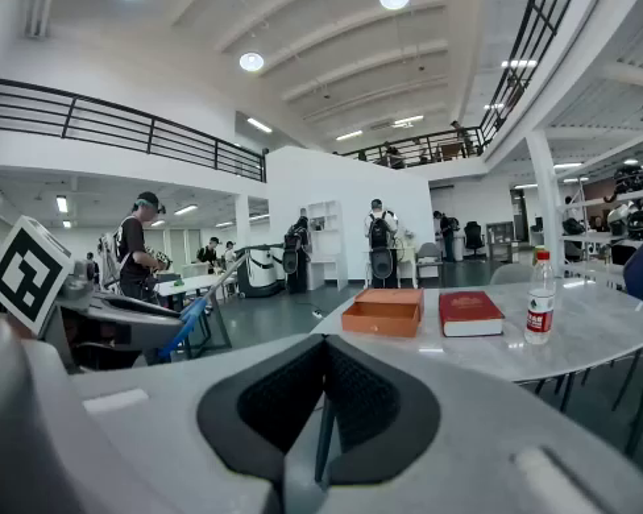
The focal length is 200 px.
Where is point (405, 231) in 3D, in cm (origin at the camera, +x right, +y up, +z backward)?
(162.7, 48.5, -366.0)

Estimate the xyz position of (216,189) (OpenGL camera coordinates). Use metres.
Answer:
(-2.309, 1.450, -3.944)

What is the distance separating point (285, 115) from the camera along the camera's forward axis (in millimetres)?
5586

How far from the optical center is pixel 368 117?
224.07 inches

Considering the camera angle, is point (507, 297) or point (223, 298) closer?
point (507, 297)

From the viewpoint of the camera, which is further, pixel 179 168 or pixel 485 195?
pixel 485 195

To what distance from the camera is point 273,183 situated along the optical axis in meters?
4.829

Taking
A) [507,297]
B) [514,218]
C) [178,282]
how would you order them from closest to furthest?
1. [507,297]
2. [178,282]
3. [514,218]

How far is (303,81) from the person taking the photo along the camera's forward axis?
15.237ft

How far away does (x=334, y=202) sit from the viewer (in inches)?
164.11

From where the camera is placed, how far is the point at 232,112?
4.244 m

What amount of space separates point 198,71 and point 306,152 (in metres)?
3.451

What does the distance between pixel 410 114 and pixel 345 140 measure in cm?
237.5

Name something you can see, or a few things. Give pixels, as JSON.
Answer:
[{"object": "orange box", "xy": [385, 313]}]

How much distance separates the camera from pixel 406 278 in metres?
3.530

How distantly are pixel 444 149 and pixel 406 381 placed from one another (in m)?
6.058

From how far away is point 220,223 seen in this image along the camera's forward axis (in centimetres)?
618.5

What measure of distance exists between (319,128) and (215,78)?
3885mm
